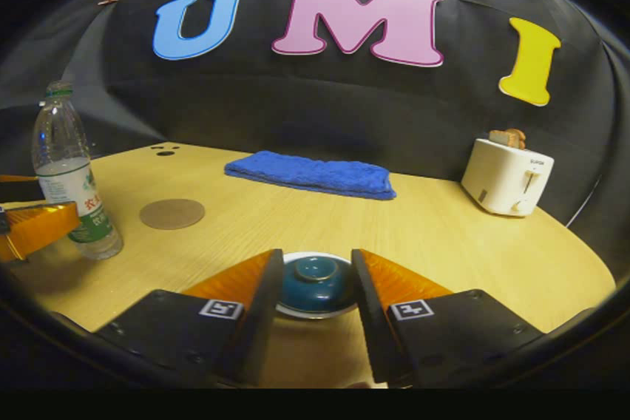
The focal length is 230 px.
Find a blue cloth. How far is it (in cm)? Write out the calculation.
Pixel: (349, 178)
Endpoints: (227, 163), (389, 183)
Size in the image = sqrt((389 - 227)**2 + (183 - 163)**2) = 163 px
Actual size ~ 33.8 cm
Distance from the camera = focal length * actual size / size in the image = 230 * 33.8 / 163 = 47.7 cm
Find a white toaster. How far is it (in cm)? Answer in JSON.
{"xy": [506, 174], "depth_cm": 30.8}
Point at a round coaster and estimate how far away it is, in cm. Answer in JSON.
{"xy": [168, 213], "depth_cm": 26.4}
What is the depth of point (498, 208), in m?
0.336
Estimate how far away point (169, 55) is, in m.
0.435
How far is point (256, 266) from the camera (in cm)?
11.8
